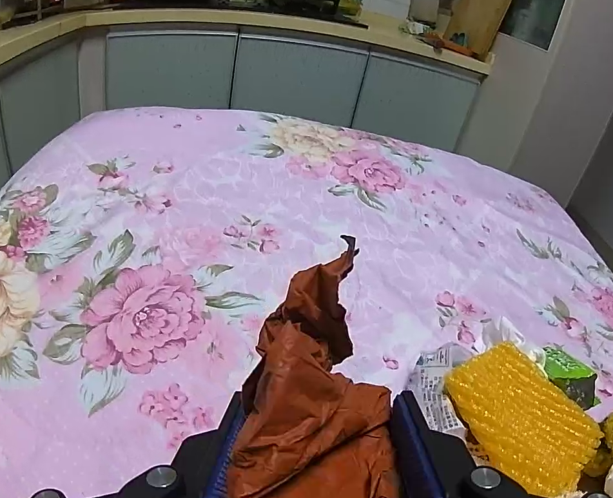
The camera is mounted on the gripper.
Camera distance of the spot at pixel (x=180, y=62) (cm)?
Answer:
96.3
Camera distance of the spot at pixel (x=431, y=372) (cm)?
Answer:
19.0
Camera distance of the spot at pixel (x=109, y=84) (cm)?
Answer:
95.7
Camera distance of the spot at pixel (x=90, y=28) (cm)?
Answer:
84.0
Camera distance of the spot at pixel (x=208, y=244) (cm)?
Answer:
27.5
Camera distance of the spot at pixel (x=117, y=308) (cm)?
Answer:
21.6
